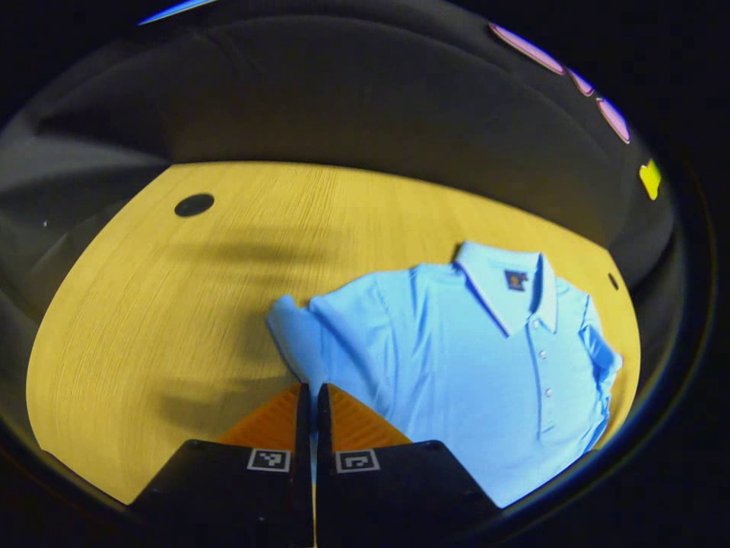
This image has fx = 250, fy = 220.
From the camera's viewpoint, the farther of the wooden table at [150, 320] and pixel [503, 247] is pixel [503, 247].
As for pixel [395, 406] and the light blue polo shirt at [461, 365], the farther away is the light blue polo shirt at [461, 365].
The distance of the light blue polo shirt at [461, 365] from the wooden table at [150, 320] is about 0.243 m.
